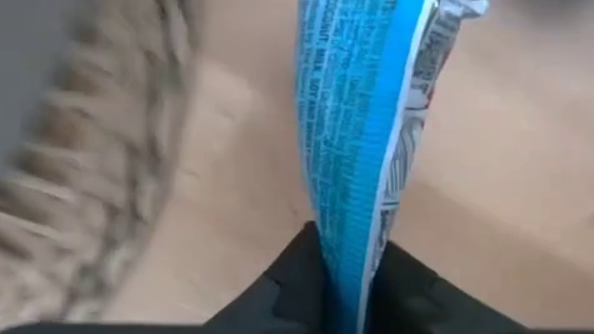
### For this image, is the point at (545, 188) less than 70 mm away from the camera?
No

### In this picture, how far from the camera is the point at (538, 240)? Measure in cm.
14.2 cm

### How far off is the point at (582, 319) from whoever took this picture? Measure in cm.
14.7 cm

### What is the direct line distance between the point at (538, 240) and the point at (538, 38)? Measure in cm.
7.0 cm

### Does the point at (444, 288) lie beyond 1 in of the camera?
Yes

